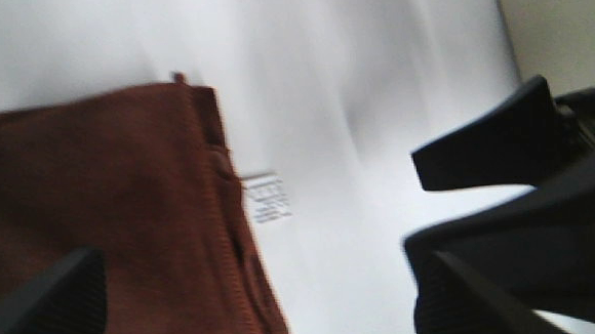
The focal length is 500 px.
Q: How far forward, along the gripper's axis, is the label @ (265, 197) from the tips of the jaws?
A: about 145 mm
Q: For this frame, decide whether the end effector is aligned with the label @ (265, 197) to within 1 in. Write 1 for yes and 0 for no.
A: 0
